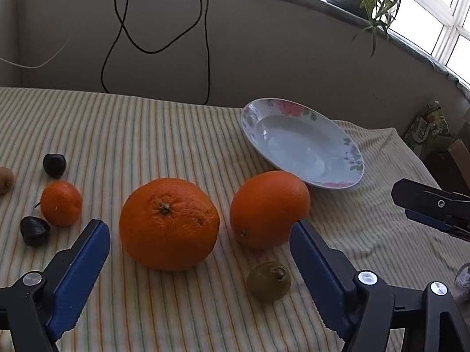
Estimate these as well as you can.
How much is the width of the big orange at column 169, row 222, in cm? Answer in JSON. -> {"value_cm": 6.9}
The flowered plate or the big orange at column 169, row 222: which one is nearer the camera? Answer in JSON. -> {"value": "big orange"}
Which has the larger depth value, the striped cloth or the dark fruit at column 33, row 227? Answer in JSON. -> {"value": "dark fruit"}
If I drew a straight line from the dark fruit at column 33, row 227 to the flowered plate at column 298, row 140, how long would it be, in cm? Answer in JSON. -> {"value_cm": 33.8}
